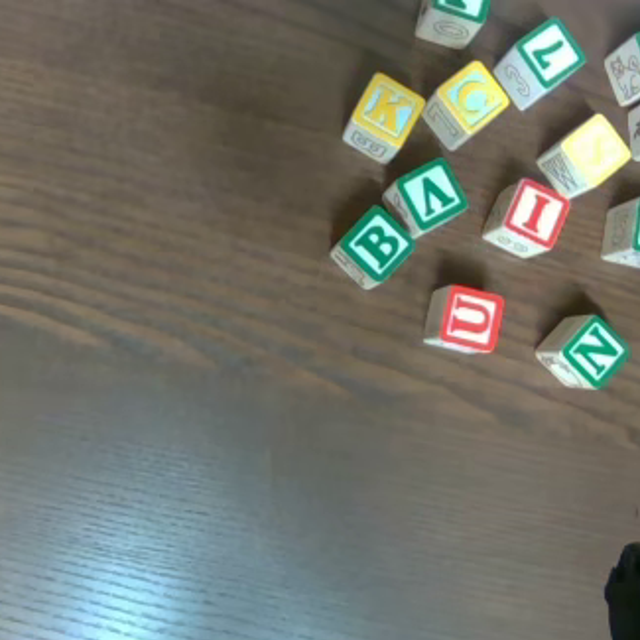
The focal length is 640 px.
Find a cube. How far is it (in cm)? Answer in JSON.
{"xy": [546, 58], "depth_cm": 33.8}
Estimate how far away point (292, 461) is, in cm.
35.4
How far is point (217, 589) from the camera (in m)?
0.349
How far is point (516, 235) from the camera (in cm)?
33.8
